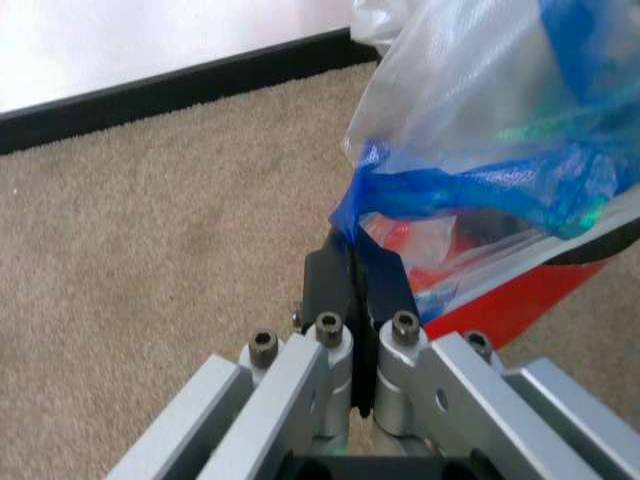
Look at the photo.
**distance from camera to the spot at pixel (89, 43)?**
17.4 inches.

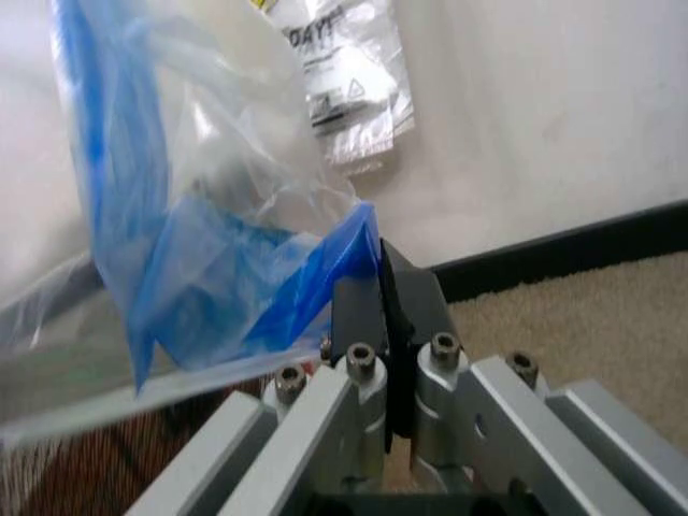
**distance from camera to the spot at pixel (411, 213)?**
18.8 inches.

